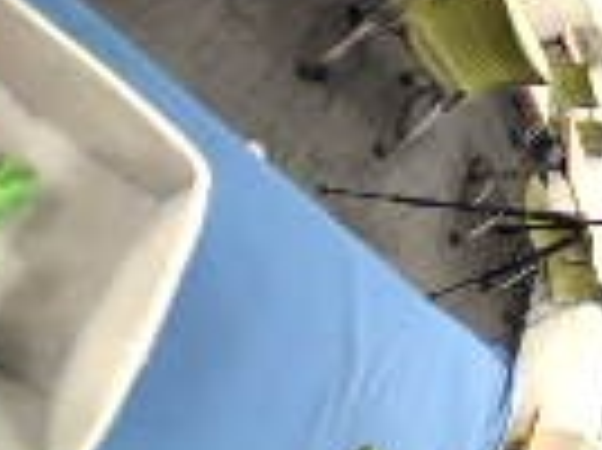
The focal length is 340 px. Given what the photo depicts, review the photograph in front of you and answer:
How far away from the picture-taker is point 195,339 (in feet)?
1.06

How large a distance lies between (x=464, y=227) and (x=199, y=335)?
185.5cm

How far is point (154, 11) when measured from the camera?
3.377ft

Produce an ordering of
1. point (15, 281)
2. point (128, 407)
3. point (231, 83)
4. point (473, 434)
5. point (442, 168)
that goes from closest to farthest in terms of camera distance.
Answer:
point (15, 281)
point (128, 407)
point (473, 434)
point (231, 83)
point (442, 168)

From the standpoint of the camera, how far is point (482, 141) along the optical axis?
208.8cm

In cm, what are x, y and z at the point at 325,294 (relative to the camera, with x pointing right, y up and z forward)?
(3.1, -8.7, 41.7)

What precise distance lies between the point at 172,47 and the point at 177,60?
56mm

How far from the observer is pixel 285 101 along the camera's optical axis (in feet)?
4.23

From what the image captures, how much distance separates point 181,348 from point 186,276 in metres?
0.07

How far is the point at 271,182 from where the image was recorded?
0.39 m

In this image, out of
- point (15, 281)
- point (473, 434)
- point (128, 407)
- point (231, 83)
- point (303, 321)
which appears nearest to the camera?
point (15, 281)

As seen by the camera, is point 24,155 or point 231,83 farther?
point 231,83

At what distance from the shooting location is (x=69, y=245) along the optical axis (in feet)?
0.71

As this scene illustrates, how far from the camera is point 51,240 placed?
21.3 cm

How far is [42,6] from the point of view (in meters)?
0.26

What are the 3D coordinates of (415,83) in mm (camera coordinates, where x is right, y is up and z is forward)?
(620, 776, 1719)

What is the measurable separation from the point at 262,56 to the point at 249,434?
128.3 cm

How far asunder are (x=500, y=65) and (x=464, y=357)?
94.3 centimetres

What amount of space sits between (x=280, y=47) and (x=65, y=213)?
4.284ft

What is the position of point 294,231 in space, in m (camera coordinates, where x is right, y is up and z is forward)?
(-0.008, -0.008, 0.399)

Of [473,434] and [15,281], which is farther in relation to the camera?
[473,434]

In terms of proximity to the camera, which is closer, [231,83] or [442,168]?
[231,83]

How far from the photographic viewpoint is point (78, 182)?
225mm
